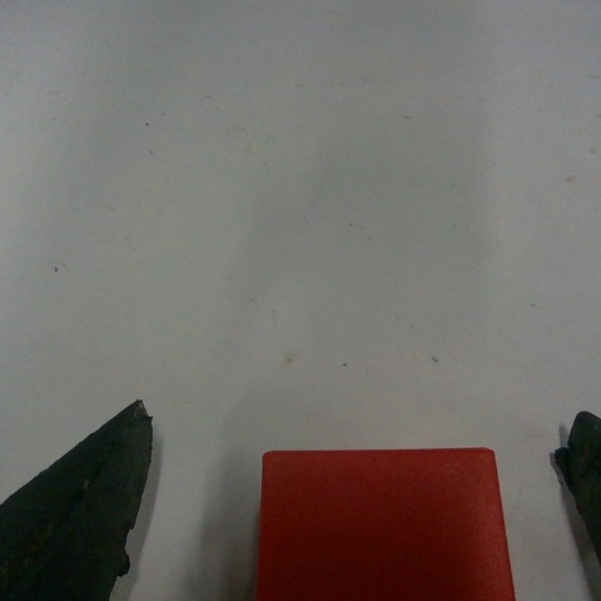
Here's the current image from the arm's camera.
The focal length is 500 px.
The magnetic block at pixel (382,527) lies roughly 0.028m from the fingertips.
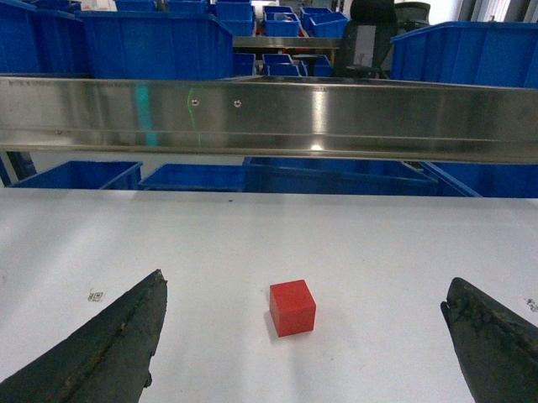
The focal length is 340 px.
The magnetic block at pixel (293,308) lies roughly 0.209m from the fingertips.
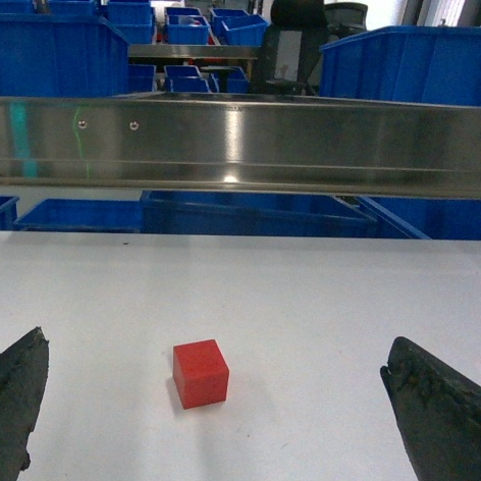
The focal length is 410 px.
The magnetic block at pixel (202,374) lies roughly 0.210m from the fingertips.
